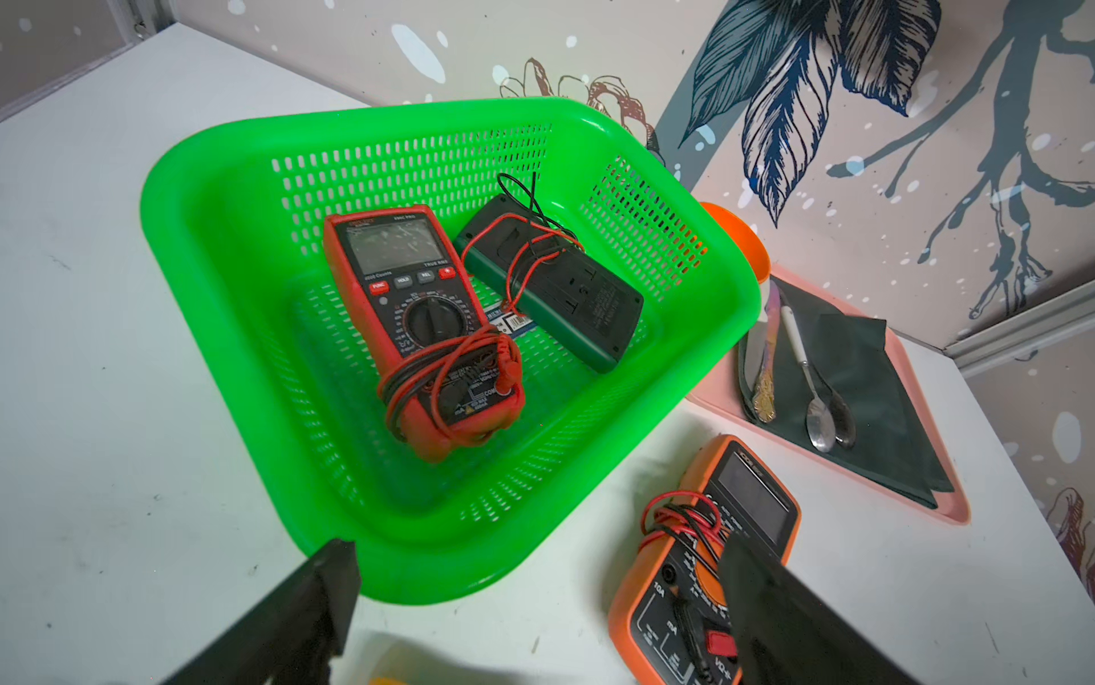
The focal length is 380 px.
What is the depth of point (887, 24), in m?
0.38
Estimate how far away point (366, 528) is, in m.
0.15
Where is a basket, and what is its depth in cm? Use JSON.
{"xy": [194, 250], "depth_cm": 17.5}
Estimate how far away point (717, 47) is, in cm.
40.4
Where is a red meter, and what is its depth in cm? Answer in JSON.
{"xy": [424, 319], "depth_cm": 24.5}
